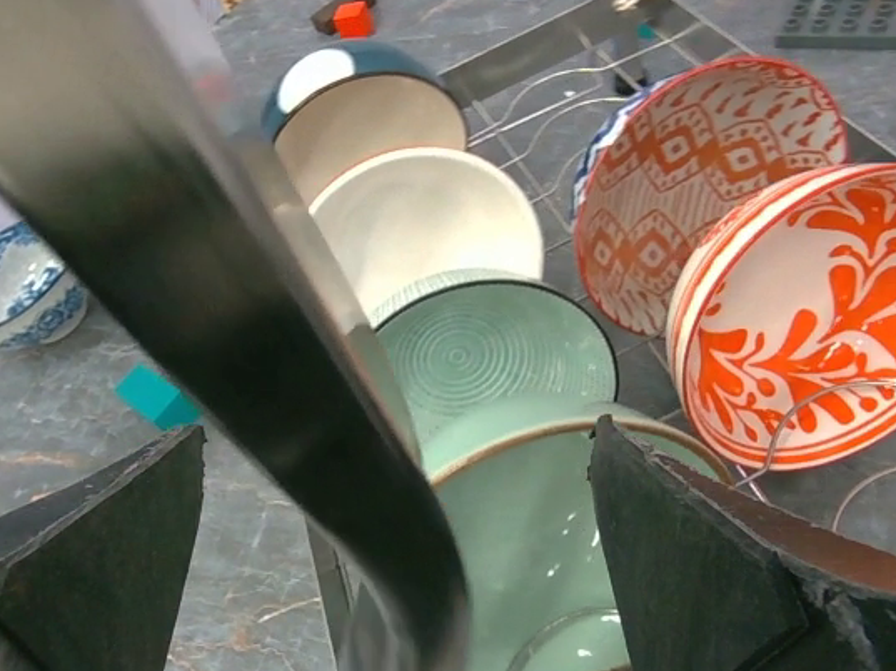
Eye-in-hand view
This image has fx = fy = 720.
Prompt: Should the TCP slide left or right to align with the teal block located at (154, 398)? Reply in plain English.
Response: Looks like left.

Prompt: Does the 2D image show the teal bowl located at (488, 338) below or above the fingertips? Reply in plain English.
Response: The teal bowl located at (488, 338) appears above the fingertips in the 2D image.

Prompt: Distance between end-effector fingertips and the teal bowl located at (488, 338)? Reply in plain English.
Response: About 11.6 centimetres straight-line.

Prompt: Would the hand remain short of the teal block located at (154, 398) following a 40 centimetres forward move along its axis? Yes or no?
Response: no

